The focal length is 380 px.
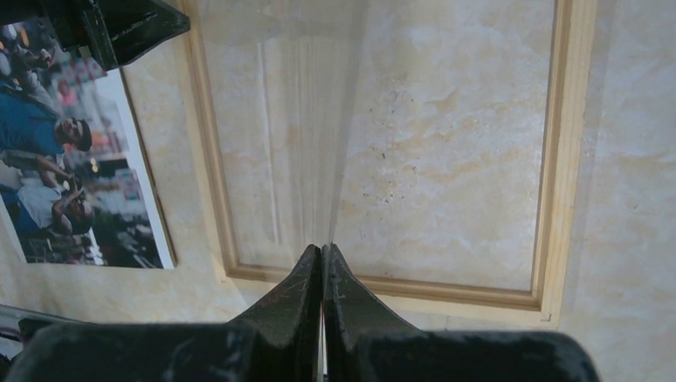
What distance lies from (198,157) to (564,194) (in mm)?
342

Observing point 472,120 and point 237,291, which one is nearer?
point 472,120

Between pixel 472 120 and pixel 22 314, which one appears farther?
pixel 22 314

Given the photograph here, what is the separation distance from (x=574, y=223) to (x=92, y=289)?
596mm

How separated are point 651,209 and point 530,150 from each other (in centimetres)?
9.7

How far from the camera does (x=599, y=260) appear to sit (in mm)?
303

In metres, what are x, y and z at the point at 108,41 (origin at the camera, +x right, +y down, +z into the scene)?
(-0.166, -0.108, 0.270)

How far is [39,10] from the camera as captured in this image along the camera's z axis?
25.7 cm

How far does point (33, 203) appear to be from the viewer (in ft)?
1.66

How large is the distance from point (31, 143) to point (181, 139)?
236 mm

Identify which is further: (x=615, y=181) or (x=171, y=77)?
(x=171, y=77)

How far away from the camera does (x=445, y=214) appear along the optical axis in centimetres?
33.3

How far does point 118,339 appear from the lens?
1.26 inches

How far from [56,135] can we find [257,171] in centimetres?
27.8

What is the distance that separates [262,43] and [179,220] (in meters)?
0.23

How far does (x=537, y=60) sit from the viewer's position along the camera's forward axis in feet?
0.91

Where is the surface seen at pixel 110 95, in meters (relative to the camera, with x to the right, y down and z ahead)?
(-0.248, -0.104, 0.407)

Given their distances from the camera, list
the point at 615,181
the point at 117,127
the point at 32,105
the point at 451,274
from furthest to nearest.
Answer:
the point at 32,105 → the point at 117,127 → the point at 451,274 → the point at 615,181

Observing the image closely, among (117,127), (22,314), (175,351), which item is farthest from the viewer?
(22,314)

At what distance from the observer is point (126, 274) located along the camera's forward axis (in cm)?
49.2

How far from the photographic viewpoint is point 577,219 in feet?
0.99

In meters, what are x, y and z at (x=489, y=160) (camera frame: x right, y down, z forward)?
(0.123, -0.024, 0.308)

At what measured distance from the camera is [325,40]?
321 millimetres
